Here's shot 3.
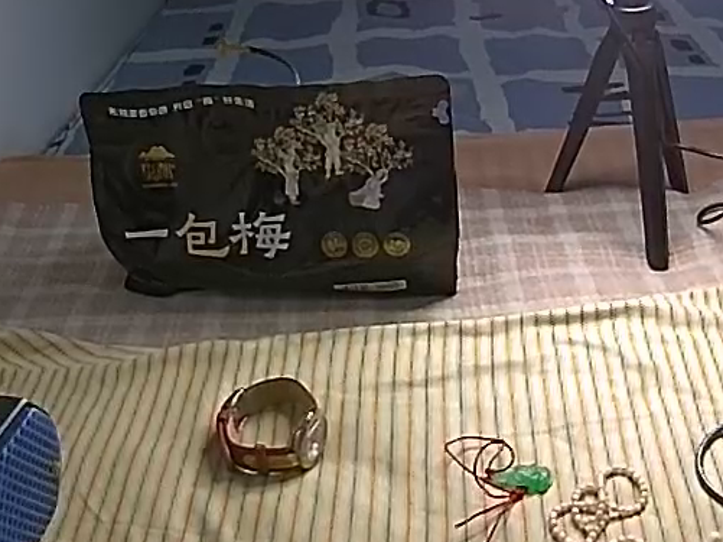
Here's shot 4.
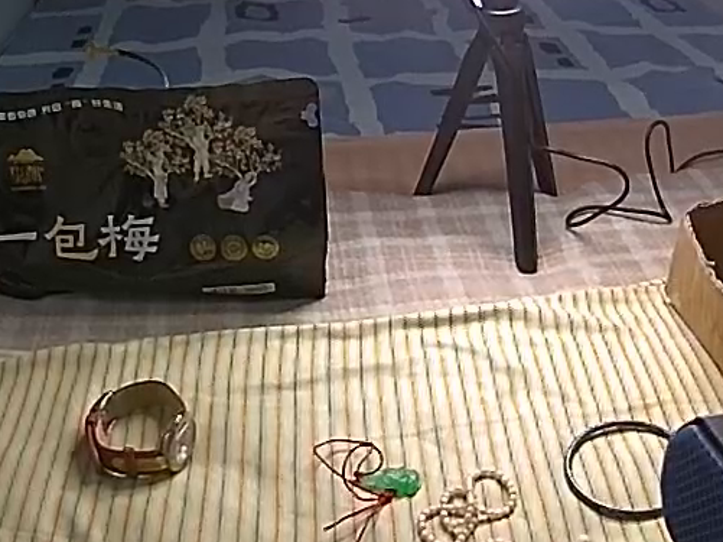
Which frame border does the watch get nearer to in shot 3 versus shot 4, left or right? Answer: Right.
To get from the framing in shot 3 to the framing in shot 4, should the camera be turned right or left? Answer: Right.
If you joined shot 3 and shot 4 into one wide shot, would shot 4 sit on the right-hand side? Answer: Yes.
